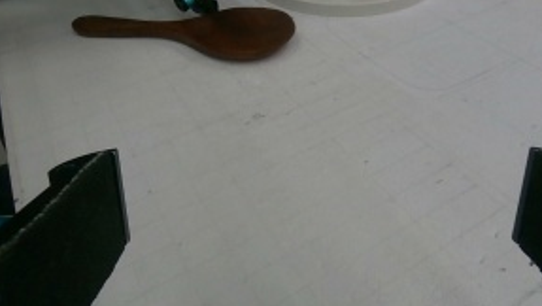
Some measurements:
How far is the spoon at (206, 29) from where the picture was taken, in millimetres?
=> roughly 367 millimetres
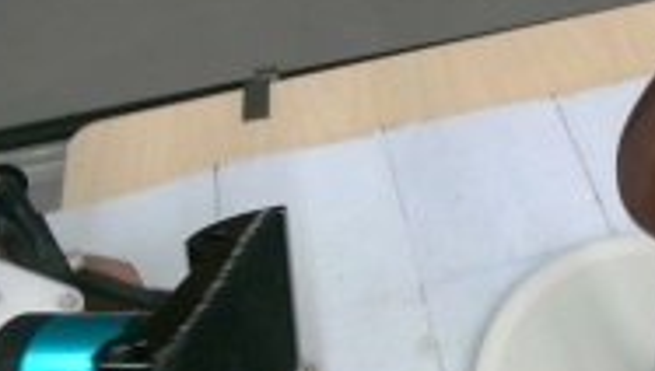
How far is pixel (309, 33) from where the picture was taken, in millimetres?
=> roughly 1609 millimetres
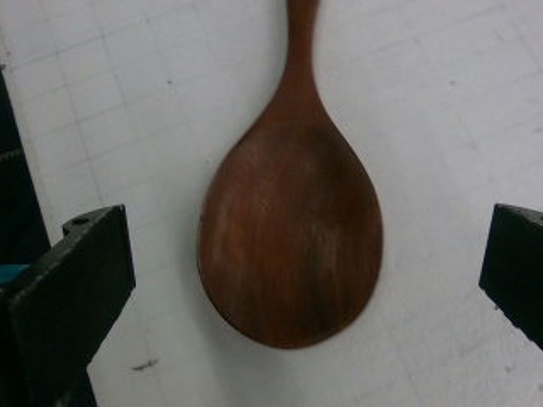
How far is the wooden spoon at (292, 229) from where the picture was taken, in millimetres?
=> roughly 149 millimetres
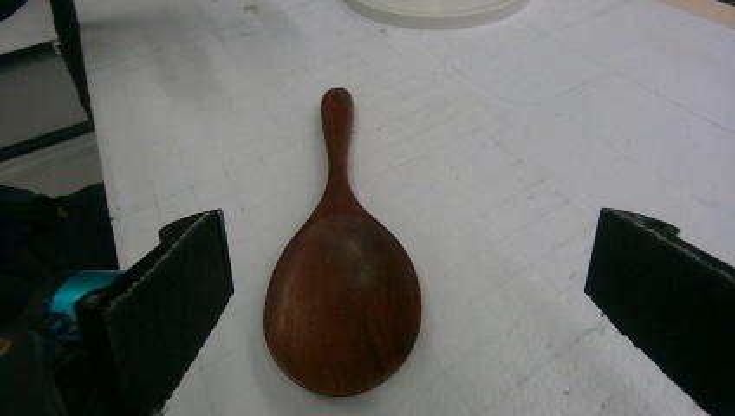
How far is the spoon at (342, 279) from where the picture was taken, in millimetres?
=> roughly 183 millimetres
